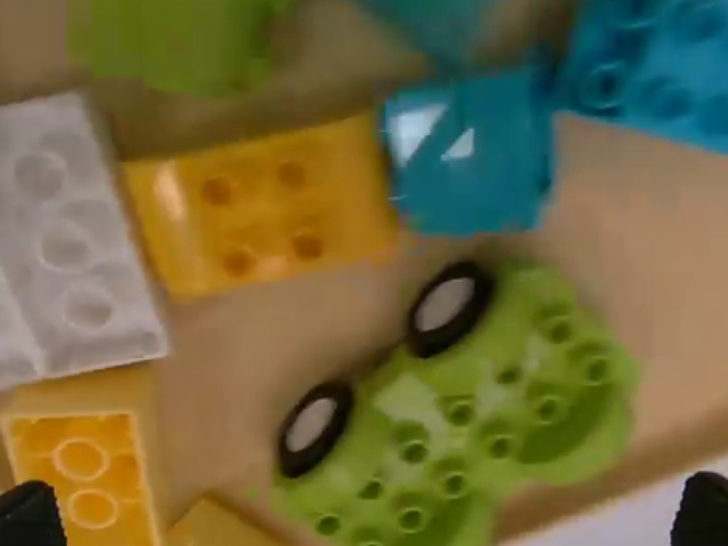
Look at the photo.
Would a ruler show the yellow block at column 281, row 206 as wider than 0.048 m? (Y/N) N.
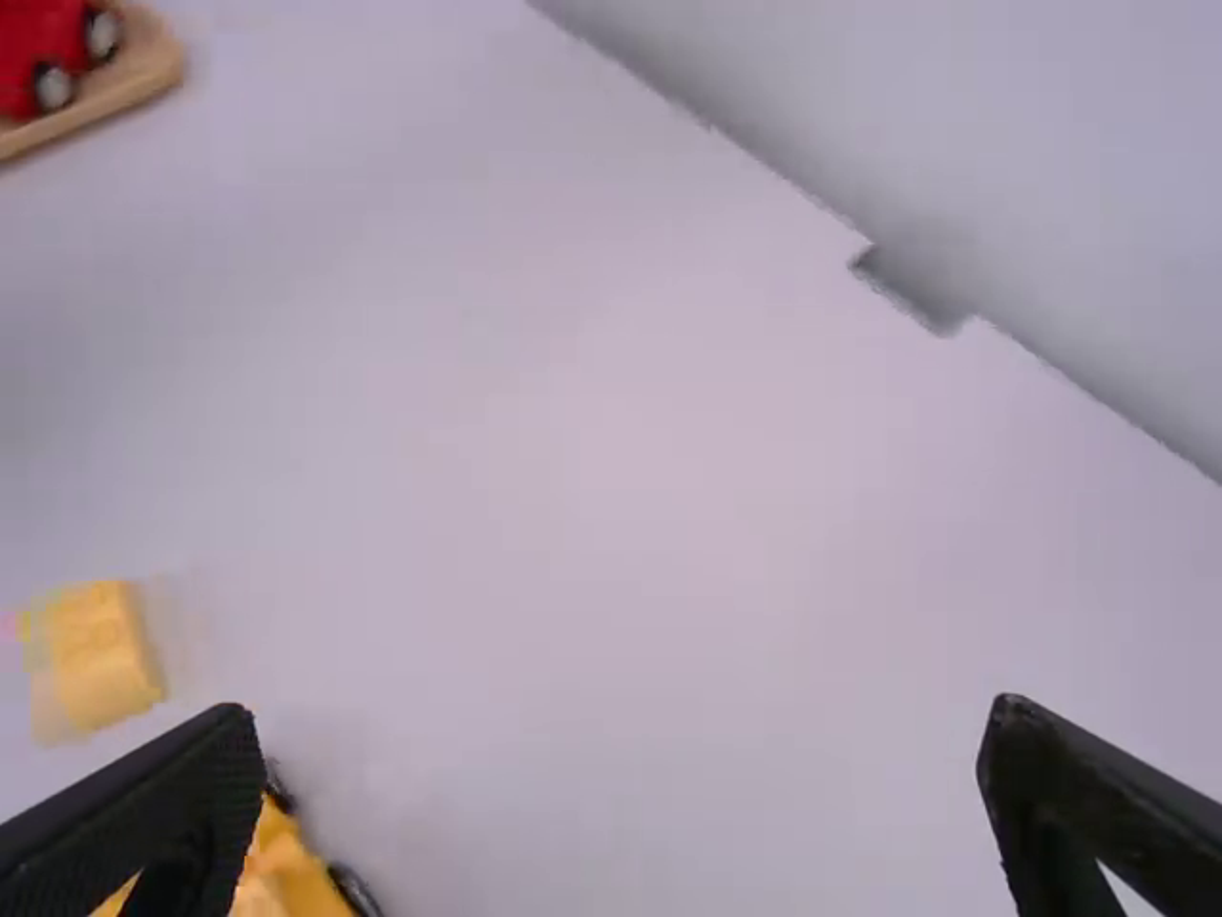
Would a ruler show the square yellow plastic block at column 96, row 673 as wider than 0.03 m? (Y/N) Y.
